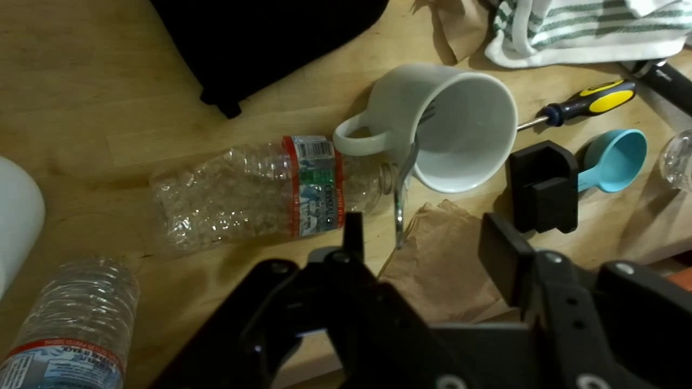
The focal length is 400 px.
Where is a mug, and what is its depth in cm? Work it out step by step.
Position in the image: (447, 103)
Opposite edges: (370, 96), (509, 151)
Span in pixels = √((509 - 370)² + (151 - 96)²) = 149 px
Real span ≈ 10.9 cm
Distance = focal length × real span / span in pixels = 400 × 10.9 / 149 = 29.3 cm
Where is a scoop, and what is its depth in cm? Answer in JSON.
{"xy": [616, 153], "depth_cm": 44.1}
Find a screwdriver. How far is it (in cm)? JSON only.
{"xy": [599, 99], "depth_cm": 38.4}
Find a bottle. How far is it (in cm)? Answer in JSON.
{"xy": [272, 188], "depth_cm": 29.2}
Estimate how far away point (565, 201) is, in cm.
39.5
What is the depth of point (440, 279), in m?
0.442
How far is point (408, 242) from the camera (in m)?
0.406
